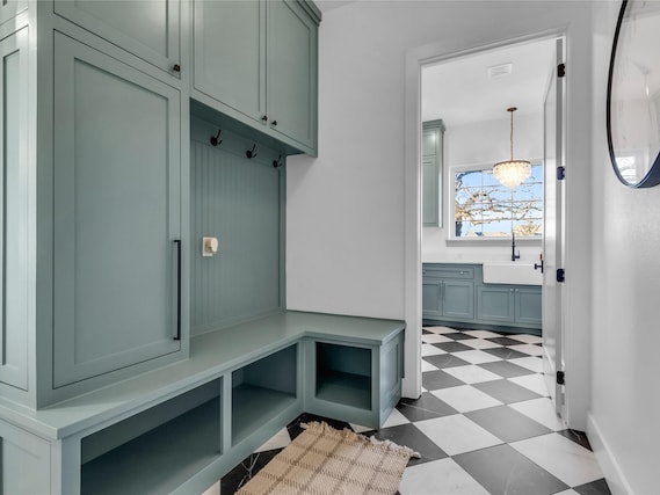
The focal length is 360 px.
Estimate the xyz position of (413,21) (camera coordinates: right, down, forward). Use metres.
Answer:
(0.54, -1.45, 2.31)

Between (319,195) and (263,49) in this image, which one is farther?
(319,195)

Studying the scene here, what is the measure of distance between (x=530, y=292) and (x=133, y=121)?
406cm

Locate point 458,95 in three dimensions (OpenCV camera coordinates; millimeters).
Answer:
(1467, -1725, 4068)

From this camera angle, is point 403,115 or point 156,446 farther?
point 403,115

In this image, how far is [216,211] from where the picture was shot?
2.17m

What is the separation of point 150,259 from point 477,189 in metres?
4.51

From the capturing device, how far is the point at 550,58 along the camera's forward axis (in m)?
3.21

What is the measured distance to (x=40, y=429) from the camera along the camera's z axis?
1.05 m

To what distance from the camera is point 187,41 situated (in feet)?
5.27

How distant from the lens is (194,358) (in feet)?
5.26

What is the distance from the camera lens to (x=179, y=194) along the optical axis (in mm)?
1556

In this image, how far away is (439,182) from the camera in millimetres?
4772

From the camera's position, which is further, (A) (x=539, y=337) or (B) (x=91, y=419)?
(A) (x=539, y=337)

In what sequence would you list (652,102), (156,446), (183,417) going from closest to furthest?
(652,102), (156,446), (183,417)

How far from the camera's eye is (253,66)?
2031mm

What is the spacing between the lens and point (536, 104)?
13.9 feet

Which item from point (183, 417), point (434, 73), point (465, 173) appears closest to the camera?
point (183, 417)

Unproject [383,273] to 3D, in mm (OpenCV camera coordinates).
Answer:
(358, 169, 2398)

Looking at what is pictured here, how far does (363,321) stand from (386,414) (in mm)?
560

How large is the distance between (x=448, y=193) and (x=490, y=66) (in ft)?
6.33

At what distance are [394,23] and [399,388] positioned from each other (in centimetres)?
237

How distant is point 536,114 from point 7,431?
17.8 feet
